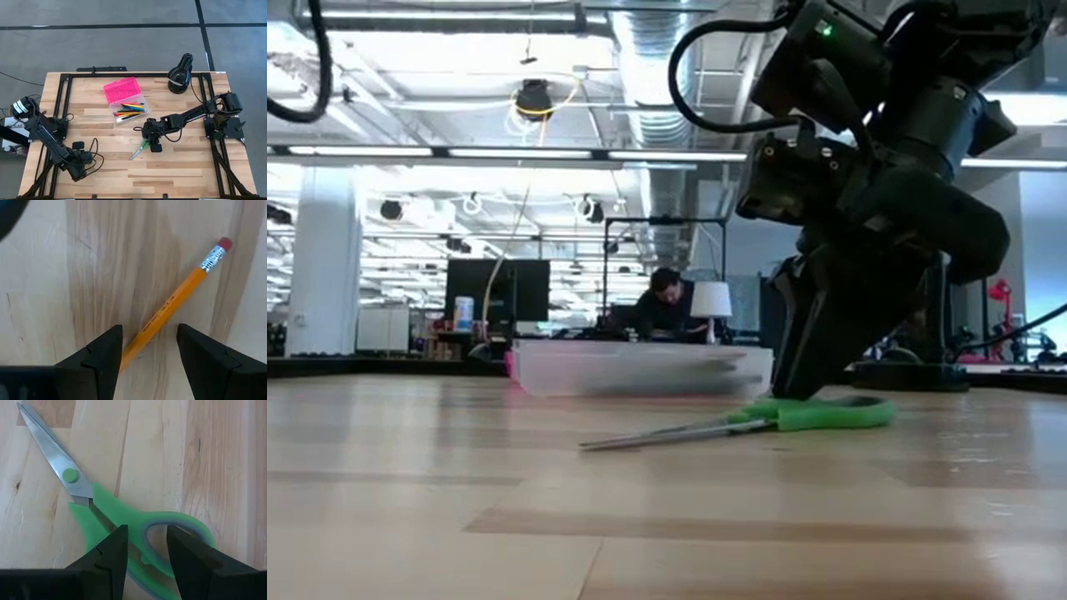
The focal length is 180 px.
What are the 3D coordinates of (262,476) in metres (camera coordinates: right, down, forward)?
(0.089, -0.016, 0.125)

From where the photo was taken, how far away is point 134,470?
0.431 ft

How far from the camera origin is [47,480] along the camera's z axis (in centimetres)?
13.4

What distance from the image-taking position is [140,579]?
0.11 meters

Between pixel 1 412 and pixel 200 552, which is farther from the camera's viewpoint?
pixel 1 412

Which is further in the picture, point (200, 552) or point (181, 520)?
point (181, 520)

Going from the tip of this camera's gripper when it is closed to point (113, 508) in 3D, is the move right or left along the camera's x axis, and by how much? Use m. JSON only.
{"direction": "left", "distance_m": 0.022}

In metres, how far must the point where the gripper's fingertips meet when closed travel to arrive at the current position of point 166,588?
0.04

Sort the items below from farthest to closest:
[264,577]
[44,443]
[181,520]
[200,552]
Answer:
1. [44,443]
2. [181,520]
3. [200,552]
4. [264,577]

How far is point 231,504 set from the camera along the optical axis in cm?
12.3

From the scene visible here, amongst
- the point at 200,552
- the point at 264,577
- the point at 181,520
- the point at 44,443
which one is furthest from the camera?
the point at 44,443

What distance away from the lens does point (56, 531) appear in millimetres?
127

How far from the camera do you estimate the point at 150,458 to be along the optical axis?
0.13m

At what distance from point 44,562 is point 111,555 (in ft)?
0.27

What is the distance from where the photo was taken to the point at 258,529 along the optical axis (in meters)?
0.12

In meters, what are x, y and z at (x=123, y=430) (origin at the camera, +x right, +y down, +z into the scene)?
(-0.008, -0.053, 0.138)

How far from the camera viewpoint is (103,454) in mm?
135

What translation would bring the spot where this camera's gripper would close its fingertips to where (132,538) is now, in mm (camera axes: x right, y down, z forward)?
(-10, 5, 8)

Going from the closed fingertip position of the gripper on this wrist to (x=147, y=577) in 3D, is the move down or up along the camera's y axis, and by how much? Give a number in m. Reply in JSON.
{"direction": "down", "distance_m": 0.030}

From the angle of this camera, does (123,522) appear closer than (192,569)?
No

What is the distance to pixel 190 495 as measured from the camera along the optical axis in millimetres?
126

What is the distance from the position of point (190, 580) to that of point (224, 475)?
84 millimetres

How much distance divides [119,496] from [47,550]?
6.3cm

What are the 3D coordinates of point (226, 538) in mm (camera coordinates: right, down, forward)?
(61, 25, 119)

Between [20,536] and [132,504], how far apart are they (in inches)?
3.29

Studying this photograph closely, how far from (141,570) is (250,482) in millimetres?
95
